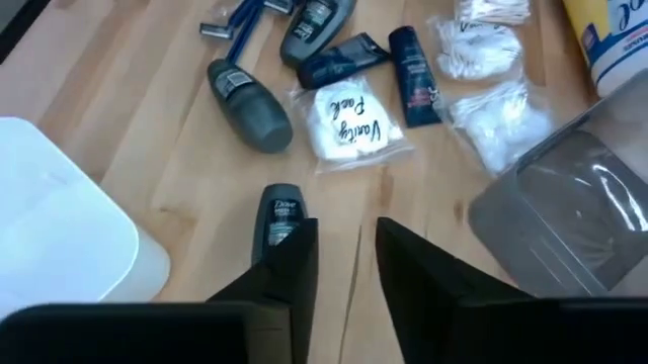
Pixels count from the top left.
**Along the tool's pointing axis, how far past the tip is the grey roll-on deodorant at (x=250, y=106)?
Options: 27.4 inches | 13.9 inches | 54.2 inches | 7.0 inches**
7.0 inches

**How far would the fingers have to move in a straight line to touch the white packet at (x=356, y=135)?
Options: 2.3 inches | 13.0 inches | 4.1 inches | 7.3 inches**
7.3 inches

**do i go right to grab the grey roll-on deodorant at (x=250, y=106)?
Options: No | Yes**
No

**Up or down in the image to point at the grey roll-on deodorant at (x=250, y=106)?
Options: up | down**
up

